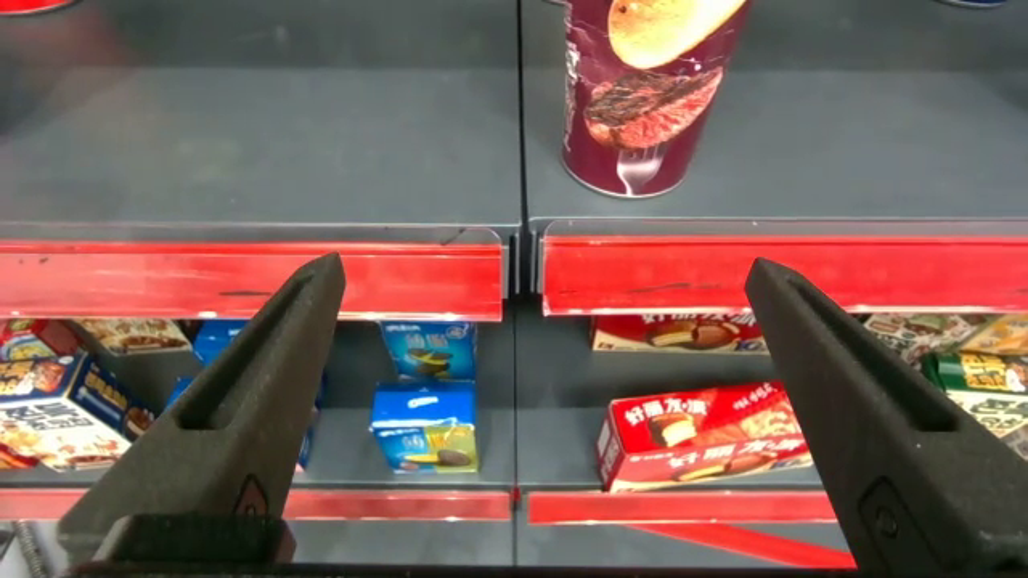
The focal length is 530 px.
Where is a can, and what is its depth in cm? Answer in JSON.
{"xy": [651, 47], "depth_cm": 19.4}
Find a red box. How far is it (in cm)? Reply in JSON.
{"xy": [718, 432], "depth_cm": 47.7}
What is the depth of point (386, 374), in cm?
62.8
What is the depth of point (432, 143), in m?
0.281
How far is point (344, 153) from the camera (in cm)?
27.8
